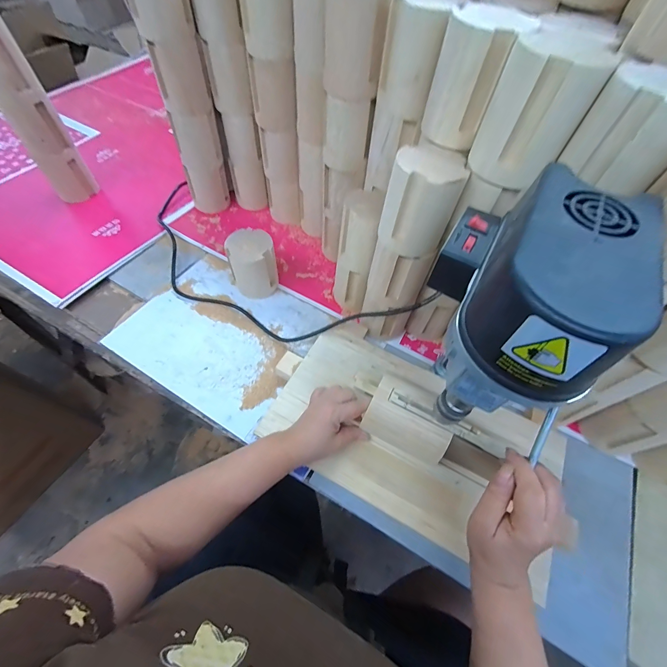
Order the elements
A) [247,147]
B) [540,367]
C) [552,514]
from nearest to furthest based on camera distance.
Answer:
1. [540,367]
2. [552,514]
3. [247,147]

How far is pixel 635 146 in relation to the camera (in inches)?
9.61

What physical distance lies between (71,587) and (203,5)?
67.8cm

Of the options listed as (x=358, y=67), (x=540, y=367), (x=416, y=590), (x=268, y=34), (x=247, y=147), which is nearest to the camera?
(x=540, y=367)

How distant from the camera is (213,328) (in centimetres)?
55.4

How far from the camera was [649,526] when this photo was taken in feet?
1.387

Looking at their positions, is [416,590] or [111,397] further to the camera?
[111,397]

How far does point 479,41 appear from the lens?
0.932 ft

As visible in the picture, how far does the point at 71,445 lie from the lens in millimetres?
1022

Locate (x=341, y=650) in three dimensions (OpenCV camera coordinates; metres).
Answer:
(0.005, 0.223, 0.226)

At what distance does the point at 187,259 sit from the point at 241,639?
591 mm

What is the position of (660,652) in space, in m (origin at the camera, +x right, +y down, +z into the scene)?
(0.364, 0.355, 0.359)

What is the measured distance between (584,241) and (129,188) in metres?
0.883

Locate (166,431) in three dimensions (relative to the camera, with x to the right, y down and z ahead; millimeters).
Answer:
(-583, 343, 1124)

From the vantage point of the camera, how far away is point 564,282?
6.82 inches

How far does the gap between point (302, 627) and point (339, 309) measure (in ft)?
1.467

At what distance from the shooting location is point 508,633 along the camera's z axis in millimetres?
272

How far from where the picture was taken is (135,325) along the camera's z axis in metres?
0.549

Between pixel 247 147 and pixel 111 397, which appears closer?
pixel 247 147

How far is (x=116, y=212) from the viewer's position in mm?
701

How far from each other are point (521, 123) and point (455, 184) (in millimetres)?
70

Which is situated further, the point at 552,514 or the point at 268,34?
the point at 268,34

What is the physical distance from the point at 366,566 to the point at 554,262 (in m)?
1.047
